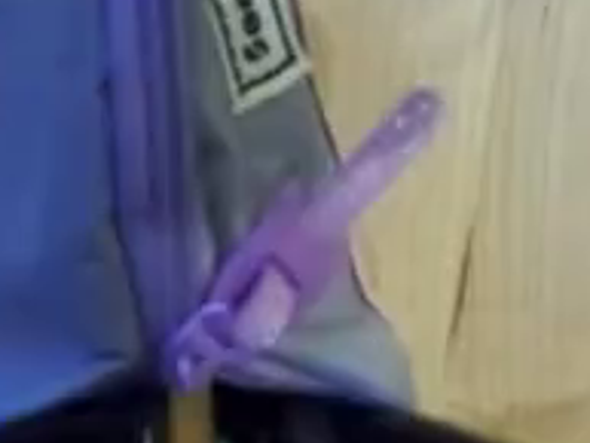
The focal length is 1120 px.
Report the depth value at the spot at (175, 157). Answer in a sentence.
=> It's 0.175 m away.
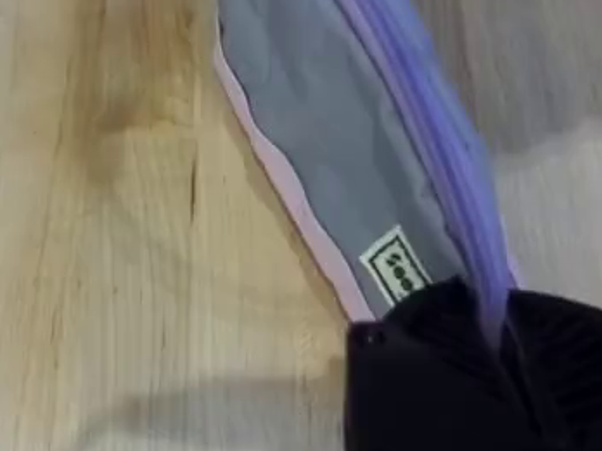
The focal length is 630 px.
Report the depth value at the spot at (462, 142). Answer in a sentence.
=> It's 0.196 m away.
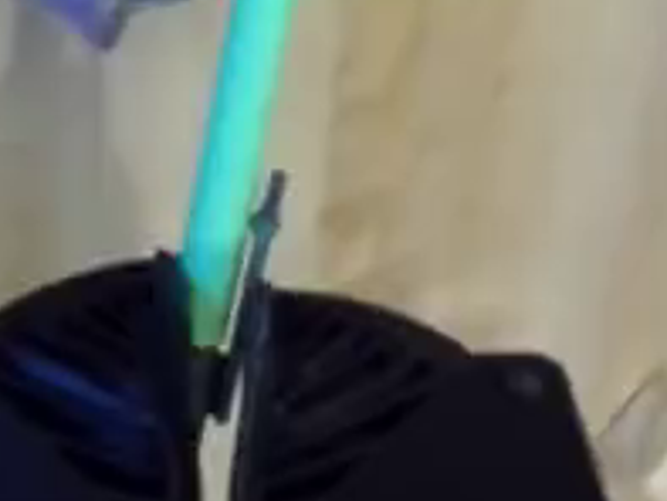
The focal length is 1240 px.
Report the depth value at the spot at (492, 218). Answer in a sentence.
=> It's 0.442 m away.
